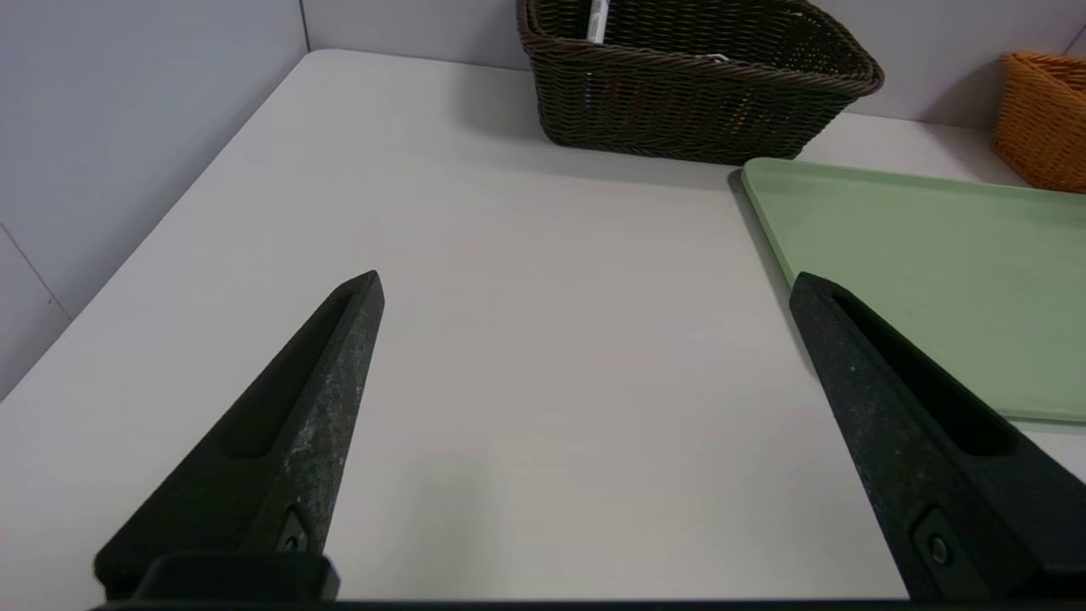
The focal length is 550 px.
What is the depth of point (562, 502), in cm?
25.2
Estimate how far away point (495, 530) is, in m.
0.240
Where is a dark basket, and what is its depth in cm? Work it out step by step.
Pixel: (696, 102)
Edge pixels: (534, 83), (883, 83)
Apparent span = 883 - 534 = 349 px
Real span ≈ 27.0 cm
Depth = focal length × real span / apparent span = 550 × 27.0 / 349 = 42.6 cm
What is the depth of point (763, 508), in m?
0.261
